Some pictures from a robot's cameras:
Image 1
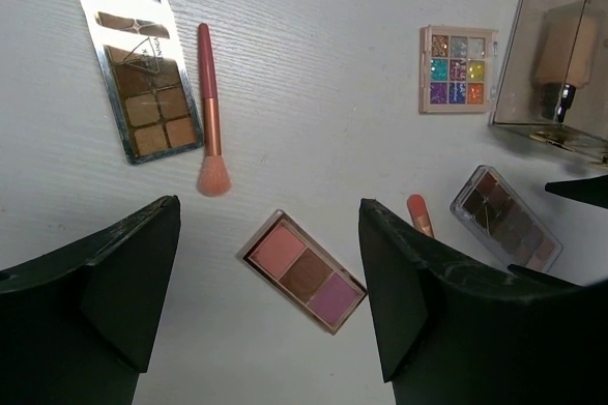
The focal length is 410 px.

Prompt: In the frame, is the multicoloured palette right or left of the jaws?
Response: Right.

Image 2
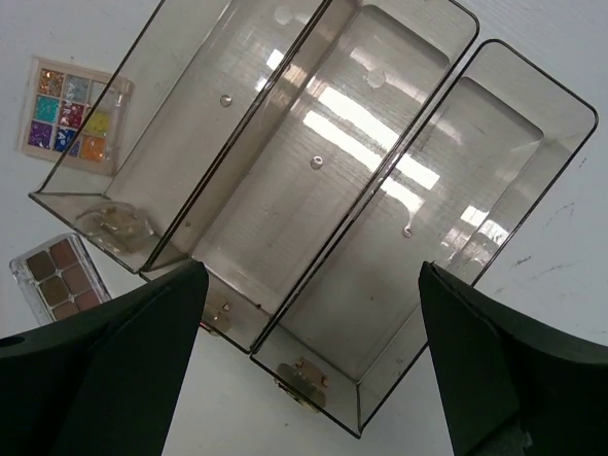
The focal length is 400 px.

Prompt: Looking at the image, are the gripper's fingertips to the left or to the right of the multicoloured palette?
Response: Right.

